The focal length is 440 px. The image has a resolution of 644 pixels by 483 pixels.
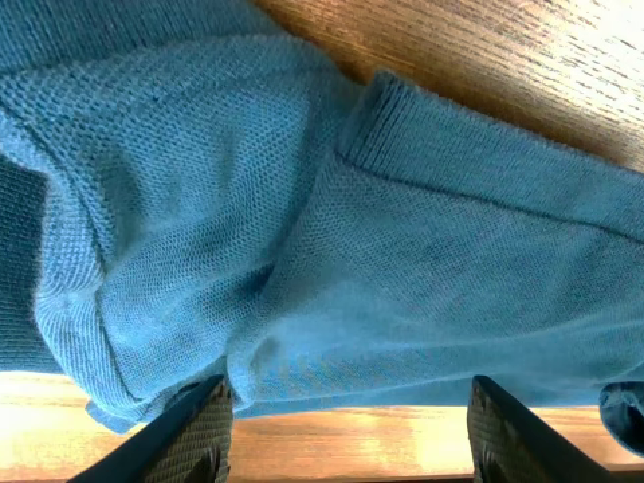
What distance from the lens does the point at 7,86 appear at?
3.16 inches

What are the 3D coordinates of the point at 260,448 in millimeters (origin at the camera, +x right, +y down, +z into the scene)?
(-39, 136, 287)

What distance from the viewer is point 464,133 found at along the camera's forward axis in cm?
11.5

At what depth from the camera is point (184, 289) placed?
12.2 cm

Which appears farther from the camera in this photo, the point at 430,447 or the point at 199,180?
the point at 430,447

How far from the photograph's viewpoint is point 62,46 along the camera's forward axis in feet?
0.28

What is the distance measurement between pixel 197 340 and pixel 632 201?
157 millimetres

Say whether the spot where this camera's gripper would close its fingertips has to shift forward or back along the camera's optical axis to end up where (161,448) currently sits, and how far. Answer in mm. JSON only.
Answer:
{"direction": "back", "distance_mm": 30}

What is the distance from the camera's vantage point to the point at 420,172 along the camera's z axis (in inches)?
4.71

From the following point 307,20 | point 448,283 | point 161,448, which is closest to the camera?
point 161,448

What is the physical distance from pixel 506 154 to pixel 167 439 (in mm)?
109

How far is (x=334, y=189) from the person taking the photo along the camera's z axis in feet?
0.39

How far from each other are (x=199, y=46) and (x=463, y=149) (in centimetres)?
7.1

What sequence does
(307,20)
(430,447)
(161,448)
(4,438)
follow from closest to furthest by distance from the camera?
(161,448) → (307,20) → (4,438) → (430,447)

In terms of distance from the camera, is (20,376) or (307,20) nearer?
(307,20)

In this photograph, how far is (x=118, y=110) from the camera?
0.09 metres

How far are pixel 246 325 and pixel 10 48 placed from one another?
9.3 centimetres

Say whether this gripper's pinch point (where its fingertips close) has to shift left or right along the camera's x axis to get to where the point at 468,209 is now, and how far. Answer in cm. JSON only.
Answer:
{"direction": "right", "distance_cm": 3.9}

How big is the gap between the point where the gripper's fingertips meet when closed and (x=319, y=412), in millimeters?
184

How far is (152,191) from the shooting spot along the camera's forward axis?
0.10 m

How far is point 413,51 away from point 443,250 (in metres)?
0.06

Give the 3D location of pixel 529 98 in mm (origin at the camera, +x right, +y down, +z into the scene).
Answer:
(69, -48, 141)

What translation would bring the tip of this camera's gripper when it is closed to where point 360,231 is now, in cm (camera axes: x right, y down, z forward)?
(0.5, -3.7, 3.1)

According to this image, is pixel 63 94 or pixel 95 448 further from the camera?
pixel 95 448

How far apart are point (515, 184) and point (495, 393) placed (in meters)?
0.07

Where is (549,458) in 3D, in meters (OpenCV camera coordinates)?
(0.032, 0.030, 0.058)

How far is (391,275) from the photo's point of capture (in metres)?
0.14
